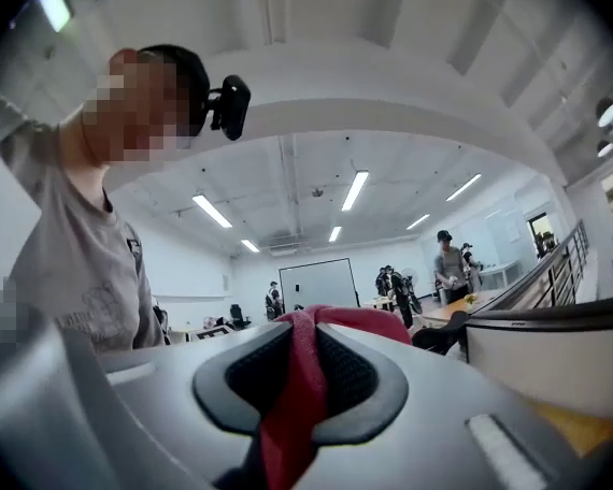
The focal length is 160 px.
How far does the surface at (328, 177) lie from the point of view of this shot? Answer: 140.5 in
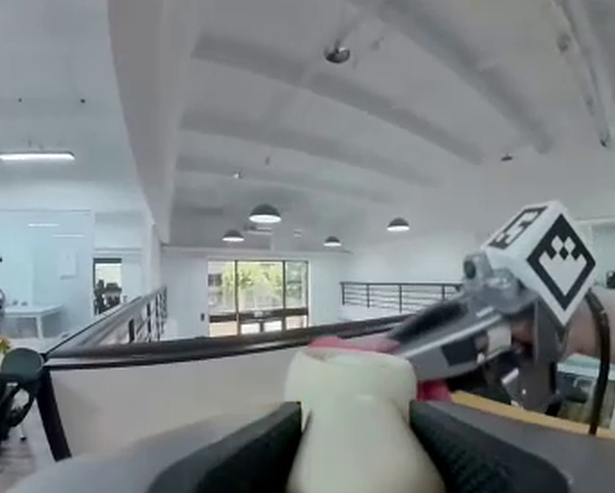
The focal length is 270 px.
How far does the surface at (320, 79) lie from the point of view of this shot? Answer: 132.6 in
